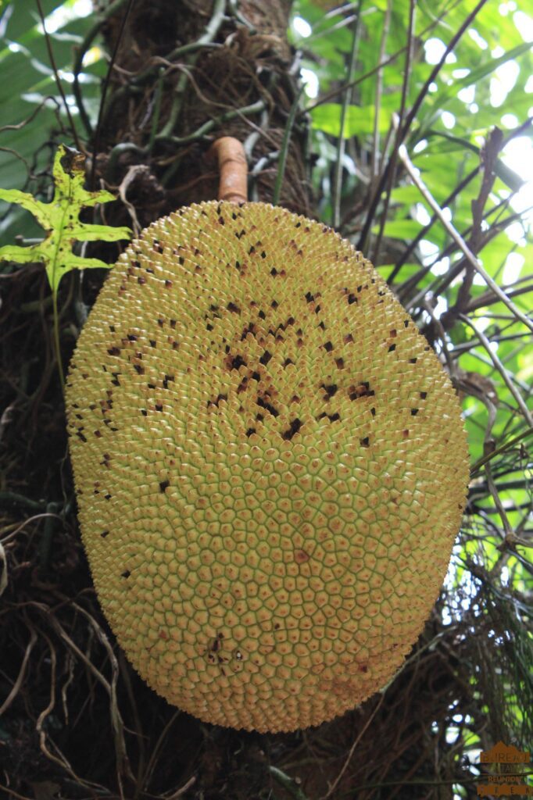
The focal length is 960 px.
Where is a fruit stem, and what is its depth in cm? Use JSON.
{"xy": [230, 169], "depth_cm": 89.1}
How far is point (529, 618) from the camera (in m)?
0.780
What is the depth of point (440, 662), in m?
0.835
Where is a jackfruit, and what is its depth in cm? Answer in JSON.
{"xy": [262, 466], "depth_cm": 64.2}
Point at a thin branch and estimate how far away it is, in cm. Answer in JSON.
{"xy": [285, 148], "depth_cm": 92.3}
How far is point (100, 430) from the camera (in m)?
0.723
